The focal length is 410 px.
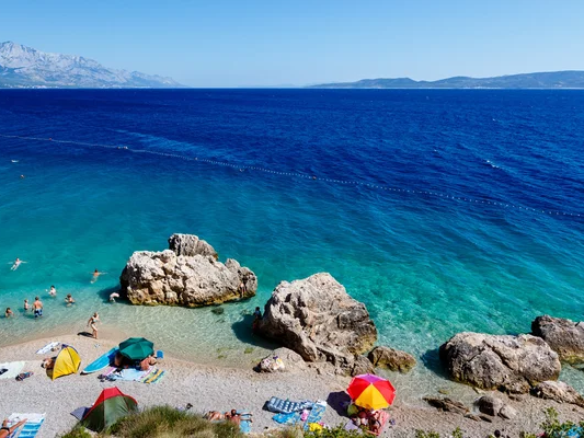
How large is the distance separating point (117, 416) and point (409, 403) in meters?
12.7

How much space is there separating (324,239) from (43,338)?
72.8 feet

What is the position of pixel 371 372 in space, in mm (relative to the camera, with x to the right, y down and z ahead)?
(4088, 7856, 20562)

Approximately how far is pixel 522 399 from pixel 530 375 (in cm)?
159

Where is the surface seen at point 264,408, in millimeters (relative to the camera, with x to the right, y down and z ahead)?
(-1204, 8411, 17964)

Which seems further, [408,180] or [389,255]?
[408,180]

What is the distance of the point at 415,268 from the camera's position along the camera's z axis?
104 feet

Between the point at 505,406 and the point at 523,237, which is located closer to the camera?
the point at 505,406

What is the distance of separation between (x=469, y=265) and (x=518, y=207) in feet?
54.4

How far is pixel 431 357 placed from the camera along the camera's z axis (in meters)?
22.1

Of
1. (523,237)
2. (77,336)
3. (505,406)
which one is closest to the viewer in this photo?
(505,406)

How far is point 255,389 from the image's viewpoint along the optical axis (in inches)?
757

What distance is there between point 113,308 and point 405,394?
61.0ft

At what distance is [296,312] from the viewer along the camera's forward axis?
908 inches

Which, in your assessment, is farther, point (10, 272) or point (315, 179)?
point (315, 179)

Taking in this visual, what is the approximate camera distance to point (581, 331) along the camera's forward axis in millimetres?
22169

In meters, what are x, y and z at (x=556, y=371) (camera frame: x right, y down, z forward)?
(13.39, 7.75, 20.15)

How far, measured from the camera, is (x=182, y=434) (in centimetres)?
1457

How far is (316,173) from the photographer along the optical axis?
189 feet

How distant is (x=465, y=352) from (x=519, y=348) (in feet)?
9.83

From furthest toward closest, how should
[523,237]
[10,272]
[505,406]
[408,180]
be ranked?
[408,180]
[523,237]
[10,272]
[505,406]

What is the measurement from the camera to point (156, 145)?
249ft

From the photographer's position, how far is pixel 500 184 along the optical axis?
51437 millimetres
